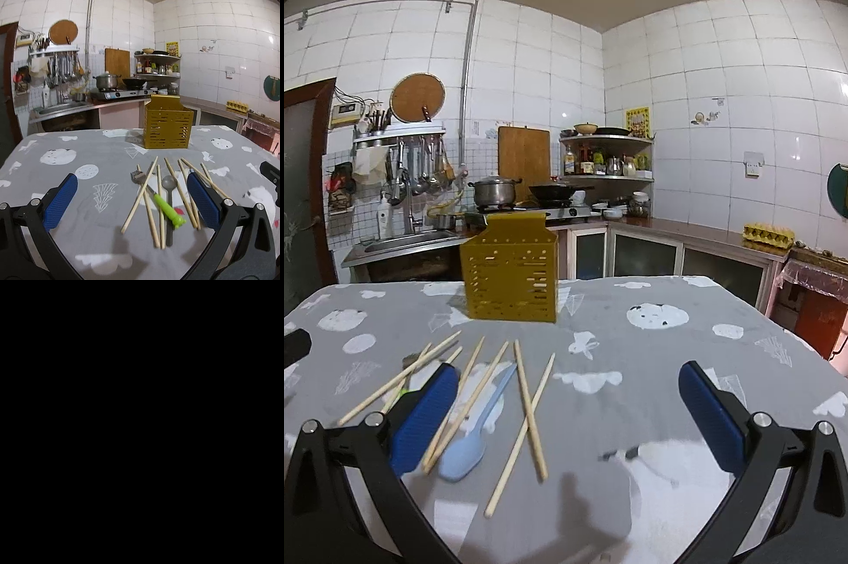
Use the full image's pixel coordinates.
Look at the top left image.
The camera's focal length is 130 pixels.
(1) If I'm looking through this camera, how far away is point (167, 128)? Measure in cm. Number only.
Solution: 40.6
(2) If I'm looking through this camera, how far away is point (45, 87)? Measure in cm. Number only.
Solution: 106.9
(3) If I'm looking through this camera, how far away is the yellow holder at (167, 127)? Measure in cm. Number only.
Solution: 40.3
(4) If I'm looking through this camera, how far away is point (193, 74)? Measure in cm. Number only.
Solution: 176.7
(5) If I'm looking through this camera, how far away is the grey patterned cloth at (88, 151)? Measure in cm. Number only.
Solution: 38.9
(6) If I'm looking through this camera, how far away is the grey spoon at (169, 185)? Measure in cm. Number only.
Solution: 27.3
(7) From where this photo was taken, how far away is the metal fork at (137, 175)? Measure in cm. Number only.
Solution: 30.4
